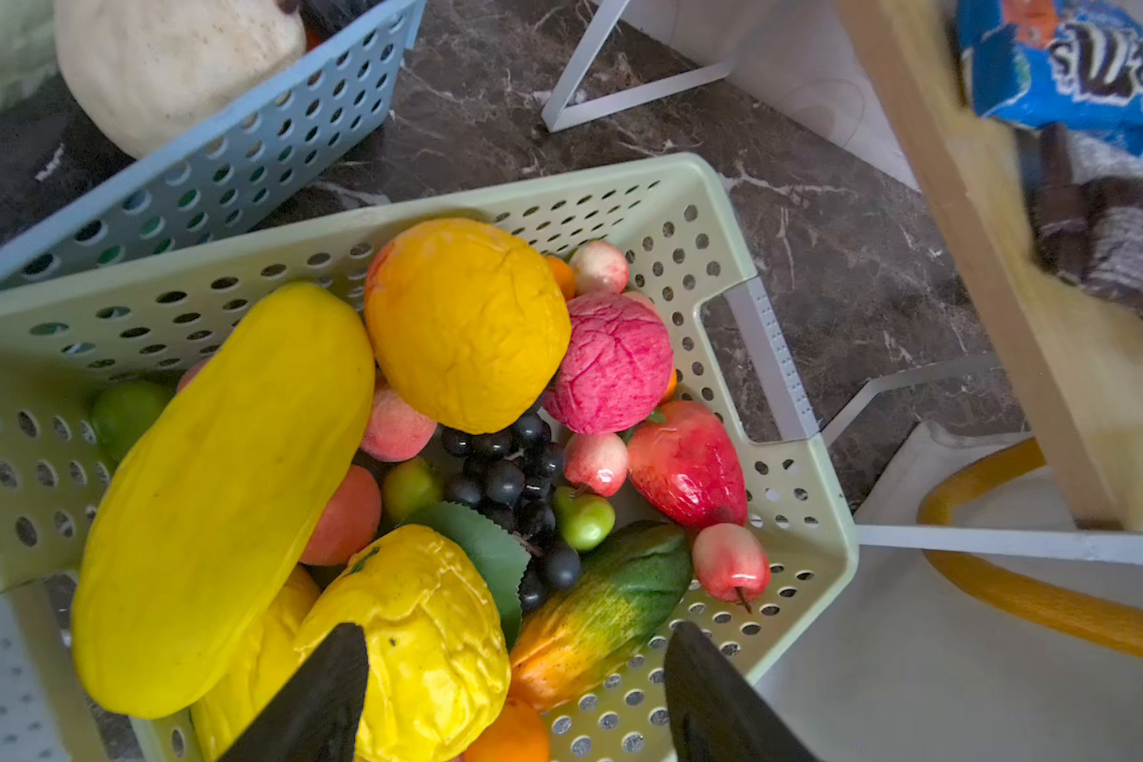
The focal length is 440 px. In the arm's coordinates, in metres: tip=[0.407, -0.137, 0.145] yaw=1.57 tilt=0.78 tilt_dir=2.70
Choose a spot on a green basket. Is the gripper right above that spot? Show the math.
Green basket: at (798, 495)
Spot straight below the gripper: (446, 605)
Gap right in the picture ≈ 0.189 m
Gap up in the picture ≈ 0.032 m
Picture right, in the arm's axes = (cos(yaw), sin(yaw)) = (cos(1.57), sin(1.57)) = (0.001, 1.000)
Picture up, in the arm's axes = (-sin(yaw), cos(yaw)) = (-1.000, 0.001)
Move = gap right × picture right + gap up × picture up = 0.189 × (0.001, 1.000) + 0.032 × (-1.000, 0.001) = (-0.032, 0.189) m
Target = tip + move = (0.407, -0.137) + (-0.032, 0.189) = (0.375, 0.052) m
Distance to move = √((-0.032)² + 0.189²) = 0.192 m
Lined up (within 0.02 m)? 0.192 ≥ 0.02, so no
